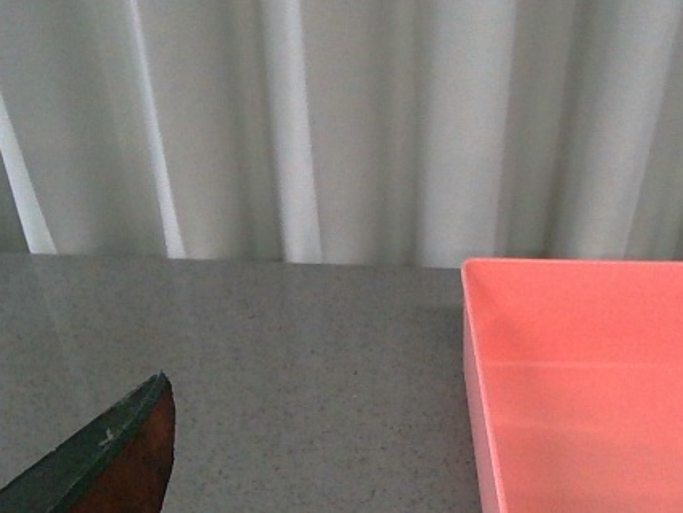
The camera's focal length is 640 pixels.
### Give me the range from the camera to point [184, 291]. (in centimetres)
69.8

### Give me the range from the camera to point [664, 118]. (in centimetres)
61.3

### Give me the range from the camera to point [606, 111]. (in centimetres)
62.6

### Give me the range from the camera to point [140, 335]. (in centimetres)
63.2

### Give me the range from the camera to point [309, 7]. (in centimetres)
58.2

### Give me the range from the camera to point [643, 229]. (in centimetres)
68.3

